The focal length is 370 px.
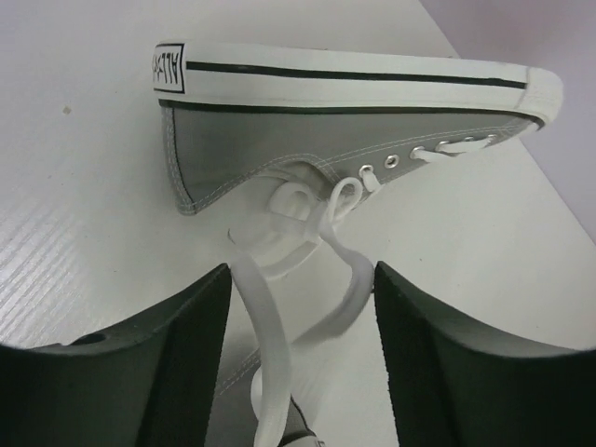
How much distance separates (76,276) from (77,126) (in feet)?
0.223

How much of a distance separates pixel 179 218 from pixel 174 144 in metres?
0.042

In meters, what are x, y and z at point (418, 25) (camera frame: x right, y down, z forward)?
(0.084, -0.146, 0.265)

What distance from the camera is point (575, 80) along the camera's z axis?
25.2 centimetres

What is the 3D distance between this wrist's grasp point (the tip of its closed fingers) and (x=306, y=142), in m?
0.063

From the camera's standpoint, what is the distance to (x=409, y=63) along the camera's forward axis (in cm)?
16.4

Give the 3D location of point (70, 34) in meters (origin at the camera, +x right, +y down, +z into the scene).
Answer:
(-0.105, -0.086, 0.162)

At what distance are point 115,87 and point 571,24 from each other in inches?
10.57

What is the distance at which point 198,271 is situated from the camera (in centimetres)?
19.1

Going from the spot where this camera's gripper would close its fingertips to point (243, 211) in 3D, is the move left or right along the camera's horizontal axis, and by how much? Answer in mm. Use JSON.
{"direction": "left", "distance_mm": 31}

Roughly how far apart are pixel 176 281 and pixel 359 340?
0.413ft

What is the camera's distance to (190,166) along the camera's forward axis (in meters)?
0.164

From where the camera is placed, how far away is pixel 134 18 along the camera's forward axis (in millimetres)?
175

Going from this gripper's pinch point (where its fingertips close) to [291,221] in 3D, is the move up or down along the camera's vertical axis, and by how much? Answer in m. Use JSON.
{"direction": "up", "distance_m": 0.021}

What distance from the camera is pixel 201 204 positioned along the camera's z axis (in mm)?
178

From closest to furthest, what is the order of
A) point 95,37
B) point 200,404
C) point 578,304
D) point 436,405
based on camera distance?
1. point 436,405
2. point 200,404
3. point 95,37
4. point 578,304

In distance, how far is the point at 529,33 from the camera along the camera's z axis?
24.2 centimetres

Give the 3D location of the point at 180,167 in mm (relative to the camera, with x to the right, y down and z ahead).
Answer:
(-56, -26, 165)

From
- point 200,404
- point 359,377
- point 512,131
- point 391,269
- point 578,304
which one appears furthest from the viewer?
point 578,304

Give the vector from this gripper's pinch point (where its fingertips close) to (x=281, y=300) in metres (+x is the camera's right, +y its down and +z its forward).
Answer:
(-0.011, 0.025, 0.064)

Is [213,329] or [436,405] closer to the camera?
[436,405]

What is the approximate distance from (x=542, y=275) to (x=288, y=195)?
278mm

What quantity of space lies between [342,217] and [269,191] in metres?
0.045

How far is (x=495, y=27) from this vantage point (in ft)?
0.822

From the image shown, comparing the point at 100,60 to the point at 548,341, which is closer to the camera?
the point at 100,60

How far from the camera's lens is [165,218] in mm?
182

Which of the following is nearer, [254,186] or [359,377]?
[254,186]
